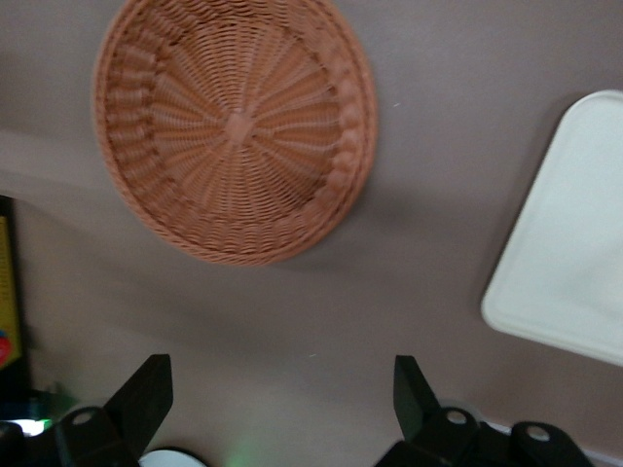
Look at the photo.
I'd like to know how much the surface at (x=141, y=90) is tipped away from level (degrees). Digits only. 55
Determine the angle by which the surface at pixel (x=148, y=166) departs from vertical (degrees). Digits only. 36
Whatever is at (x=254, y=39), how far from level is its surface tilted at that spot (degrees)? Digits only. 3
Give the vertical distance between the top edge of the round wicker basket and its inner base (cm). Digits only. 4
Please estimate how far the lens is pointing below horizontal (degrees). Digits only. 70
